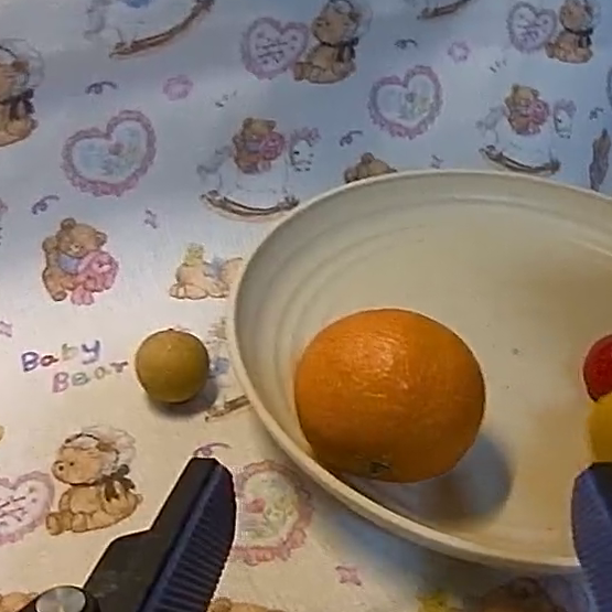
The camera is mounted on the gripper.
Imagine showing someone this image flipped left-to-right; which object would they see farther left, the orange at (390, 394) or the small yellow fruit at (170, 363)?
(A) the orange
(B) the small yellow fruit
(A) the orange
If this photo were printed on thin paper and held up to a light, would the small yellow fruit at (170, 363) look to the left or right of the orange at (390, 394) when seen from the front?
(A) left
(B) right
(A) left
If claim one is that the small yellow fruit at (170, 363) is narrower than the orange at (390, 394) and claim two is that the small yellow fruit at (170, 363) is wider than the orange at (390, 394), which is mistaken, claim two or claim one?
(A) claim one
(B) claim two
(B) claim two
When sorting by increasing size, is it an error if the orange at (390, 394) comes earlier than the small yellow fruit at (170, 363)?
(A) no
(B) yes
(B) yes
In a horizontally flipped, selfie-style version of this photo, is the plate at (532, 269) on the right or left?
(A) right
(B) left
(B) left
